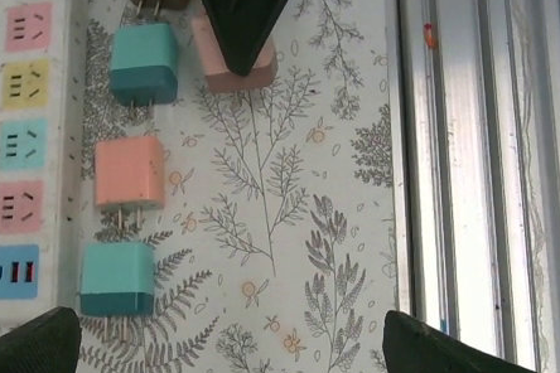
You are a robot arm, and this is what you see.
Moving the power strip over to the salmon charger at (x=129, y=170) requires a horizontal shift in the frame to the right.
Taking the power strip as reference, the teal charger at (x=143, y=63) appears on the right side in the photo.
